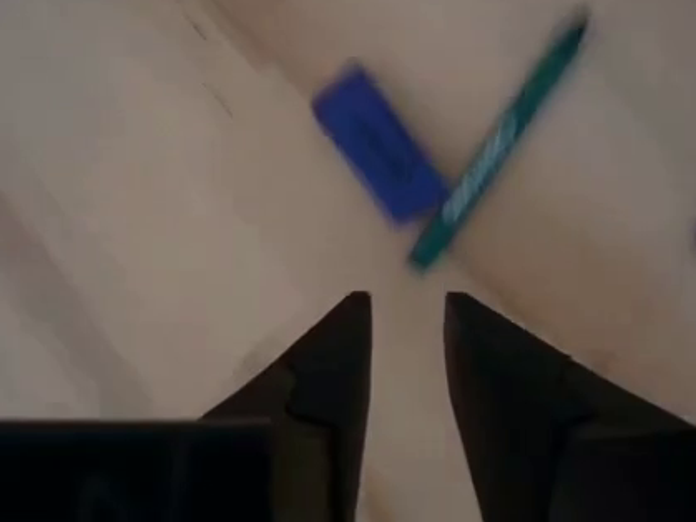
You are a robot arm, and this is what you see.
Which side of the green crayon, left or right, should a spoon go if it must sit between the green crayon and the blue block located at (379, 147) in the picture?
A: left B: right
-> A: left
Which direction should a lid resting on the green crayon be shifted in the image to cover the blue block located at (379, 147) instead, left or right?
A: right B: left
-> B: left
